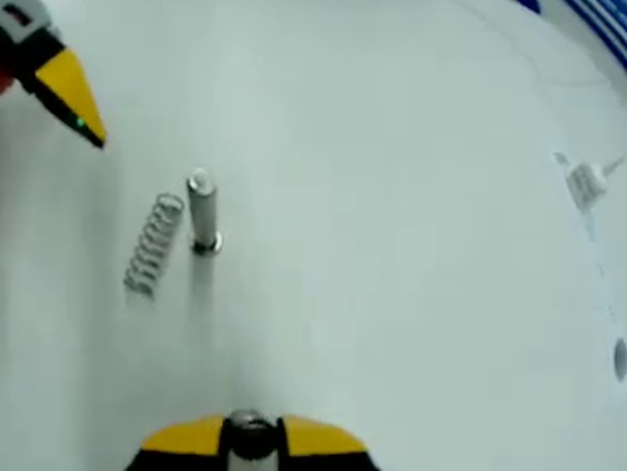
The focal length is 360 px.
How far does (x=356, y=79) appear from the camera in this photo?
0.26 metres

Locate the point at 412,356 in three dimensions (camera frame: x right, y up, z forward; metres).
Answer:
(0.055, -0.064, 0.178)

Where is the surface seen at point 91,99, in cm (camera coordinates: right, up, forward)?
(-9.3, 6.1, 12.2)

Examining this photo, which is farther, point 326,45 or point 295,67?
point 326,45

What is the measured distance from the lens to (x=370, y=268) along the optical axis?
0.635ft

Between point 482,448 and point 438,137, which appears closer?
point 482,448

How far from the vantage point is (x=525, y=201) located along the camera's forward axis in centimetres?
25.6

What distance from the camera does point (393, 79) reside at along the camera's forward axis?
27.6cm

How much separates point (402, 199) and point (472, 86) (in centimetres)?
19.0

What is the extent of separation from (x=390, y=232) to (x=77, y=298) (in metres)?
0.18

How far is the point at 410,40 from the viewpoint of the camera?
31.9 centimetres

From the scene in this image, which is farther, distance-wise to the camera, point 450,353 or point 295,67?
point 295,67

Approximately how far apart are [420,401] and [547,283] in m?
0.15

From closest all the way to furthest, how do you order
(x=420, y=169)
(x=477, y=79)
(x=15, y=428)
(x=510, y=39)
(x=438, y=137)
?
1. (x=15, y=428)
2. (x=420, y=169)
3. (x=438, y=137)
4. (x=477, y=79)
5. (x=510, y=39)

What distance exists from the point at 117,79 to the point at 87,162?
8.0cm

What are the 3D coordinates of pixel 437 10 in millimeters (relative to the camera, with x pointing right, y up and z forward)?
(179, 300, 384)

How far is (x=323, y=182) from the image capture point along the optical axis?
21.0 centimetres

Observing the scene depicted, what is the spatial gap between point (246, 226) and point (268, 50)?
16.2cm

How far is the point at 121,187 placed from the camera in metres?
0.18

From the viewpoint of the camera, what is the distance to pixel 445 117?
27.0cm

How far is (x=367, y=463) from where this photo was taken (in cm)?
7.1

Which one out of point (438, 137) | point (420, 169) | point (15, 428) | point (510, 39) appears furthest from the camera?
point (510, 39)

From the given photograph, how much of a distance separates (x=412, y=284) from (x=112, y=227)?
6.67 inches
